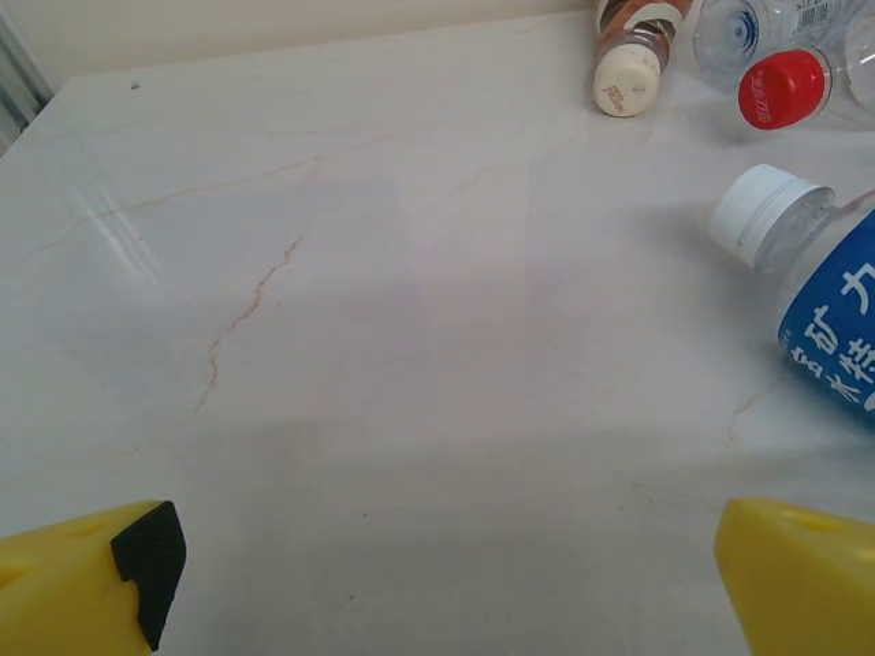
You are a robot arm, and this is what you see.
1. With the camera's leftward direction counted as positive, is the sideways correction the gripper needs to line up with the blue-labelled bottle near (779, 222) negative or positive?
negative
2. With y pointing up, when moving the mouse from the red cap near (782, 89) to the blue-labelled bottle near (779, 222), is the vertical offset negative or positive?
negative
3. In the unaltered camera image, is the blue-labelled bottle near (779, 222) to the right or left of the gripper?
right
